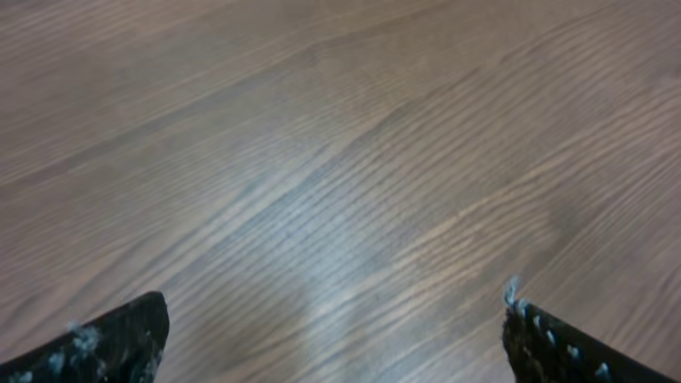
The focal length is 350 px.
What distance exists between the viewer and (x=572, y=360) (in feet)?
0.23

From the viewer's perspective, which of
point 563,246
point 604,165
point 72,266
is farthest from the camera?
point 604,165

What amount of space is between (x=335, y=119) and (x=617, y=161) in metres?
0.31

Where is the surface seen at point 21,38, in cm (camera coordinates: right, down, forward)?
(-28.5, -13.7, 30.6)

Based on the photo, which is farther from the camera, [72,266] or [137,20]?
[137,20]

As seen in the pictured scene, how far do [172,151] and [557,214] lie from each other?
14.53 inches

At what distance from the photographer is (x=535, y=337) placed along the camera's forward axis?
8.1cm

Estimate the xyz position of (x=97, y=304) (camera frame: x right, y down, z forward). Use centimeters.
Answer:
(-18.5, 8.5, 25.8)

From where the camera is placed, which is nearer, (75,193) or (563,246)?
(75,193)

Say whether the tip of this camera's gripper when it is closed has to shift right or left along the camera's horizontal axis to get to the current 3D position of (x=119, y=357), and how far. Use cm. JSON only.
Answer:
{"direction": "left", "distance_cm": 4.8}

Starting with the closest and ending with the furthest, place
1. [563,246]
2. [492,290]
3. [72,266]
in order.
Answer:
[72,266]
[492,290]
[563,246]

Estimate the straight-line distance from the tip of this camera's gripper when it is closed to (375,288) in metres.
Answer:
0.21

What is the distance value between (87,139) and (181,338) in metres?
0.18

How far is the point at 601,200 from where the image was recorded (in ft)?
1.17

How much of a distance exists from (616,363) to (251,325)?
0.25 metres

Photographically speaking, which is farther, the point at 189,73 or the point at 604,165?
the point at 604,165

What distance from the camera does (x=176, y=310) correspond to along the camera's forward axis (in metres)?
0.27

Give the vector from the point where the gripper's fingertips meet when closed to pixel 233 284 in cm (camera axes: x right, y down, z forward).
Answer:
(-8.6, 4.1, 18.3)

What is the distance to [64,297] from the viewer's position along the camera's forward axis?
0.26 metres

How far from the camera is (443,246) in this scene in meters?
0.32

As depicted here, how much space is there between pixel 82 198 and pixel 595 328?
1.519 ft

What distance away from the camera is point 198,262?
0.28m

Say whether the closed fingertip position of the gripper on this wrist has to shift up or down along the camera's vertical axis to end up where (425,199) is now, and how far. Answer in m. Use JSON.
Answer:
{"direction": "up", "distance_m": 0.027}

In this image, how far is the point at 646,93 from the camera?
1.334 ft

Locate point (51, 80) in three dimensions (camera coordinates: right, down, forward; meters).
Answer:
(-0.254, -0.098, 0.299)

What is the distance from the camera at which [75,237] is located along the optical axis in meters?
0.27
